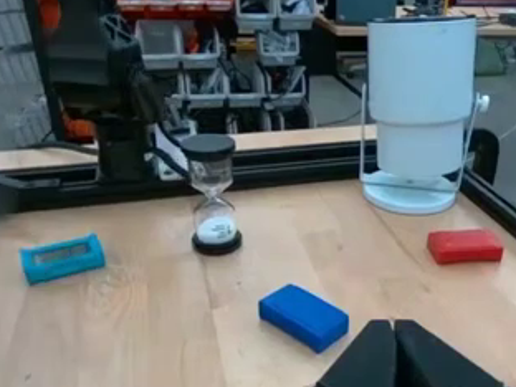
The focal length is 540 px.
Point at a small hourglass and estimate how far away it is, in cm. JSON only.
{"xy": [209, 148], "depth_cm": 45.0}
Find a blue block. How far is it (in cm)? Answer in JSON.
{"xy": [293, 310], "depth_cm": 39.7}
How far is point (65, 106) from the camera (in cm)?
52.6
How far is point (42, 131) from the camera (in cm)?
245.5
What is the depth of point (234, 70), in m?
2.143
